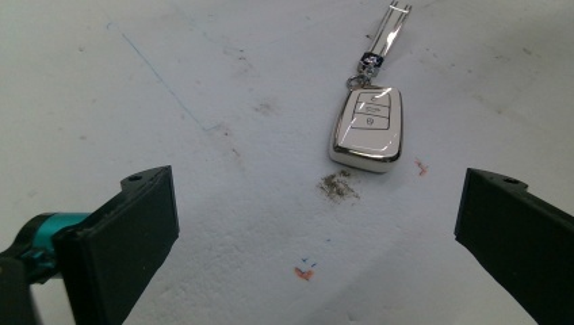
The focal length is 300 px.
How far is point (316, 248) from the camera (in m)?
0.149
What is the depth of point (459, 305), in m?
0.139
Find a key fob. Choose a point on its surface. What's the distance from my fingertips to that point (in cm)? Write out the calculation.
Where the fingertips would meet: at (312, 182), depth ≈ 11.4 cm
Key fob: at (366, 145), depth ≈ 16.9 cm
Forward = object depth − fingertip depth = 16.9 − 11.4 = 5.5 cm
Right of the fingertips ≈ 3.6 cm
Down from the fingertips ≈ -1.7 cm
Total distance = √(forward² + right² + down²) = √(5.5² + 3.6² + (-1.7)²) = 6.8 cm
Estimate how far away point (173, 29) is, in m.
0.243
